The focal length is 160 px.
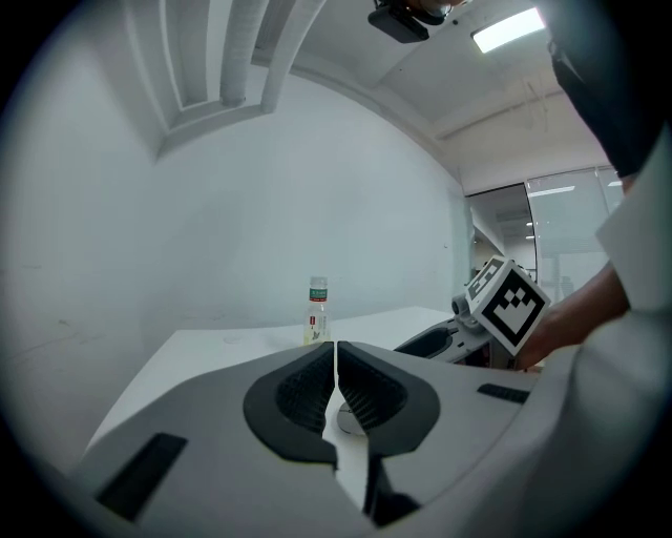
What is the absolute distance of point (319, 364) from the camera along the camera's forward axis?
0.279ft

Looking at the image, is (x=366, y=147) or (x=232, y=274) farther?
(x=366, y=147)

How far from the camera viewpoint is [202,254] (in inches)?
21.60

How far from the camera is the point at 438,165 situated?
149.8 centimetres

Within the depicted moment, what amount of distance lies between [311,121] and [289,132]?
0.630 ft

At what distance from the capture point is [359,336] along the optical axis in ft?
1.704

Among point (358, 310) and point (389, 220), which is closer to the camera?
point (358, 310)

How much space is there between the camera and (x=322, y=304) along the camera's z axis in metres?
0.356

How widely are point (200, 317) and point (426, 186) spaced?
1.930 m

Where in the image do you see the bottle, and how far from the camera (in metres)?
(317, 311), 0.341 metres

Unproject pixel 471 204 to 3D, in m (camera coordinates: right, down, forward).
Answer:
(2.315, -1.069, 2.101)

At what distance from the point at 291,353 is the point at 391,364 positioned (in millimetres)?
57

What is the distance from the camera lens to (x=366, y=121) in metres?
0.976

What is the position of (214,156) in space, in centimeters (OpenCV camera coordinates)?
(-56.2, -51.9, 54.2)

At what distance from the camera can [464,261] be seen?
1.717 m

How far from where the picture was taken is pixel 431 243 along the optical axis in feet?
4.291

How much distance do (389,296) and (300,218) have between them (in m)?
0.754

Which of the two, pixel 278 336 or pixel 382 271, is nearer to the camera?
pixel 278 336
